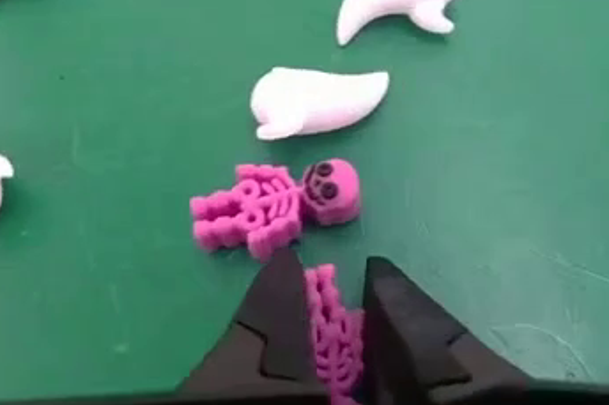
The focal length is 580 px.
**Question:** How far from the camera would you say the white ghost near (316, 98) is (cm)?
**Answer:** 11.7 cm.

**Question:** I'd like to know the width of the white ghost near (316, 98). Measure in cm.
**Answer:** 1.3 cm.

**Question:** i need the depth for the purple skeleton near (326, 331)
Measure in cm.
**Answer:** 10.0 cm.

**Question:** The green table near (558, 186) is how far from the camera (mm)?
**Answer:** 106 mm.

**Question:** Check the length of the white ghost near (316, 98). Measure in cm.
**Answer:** 2.6 cm.

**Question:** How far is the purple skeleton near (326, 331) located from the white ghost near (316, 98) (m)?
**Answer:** 0.046 m.

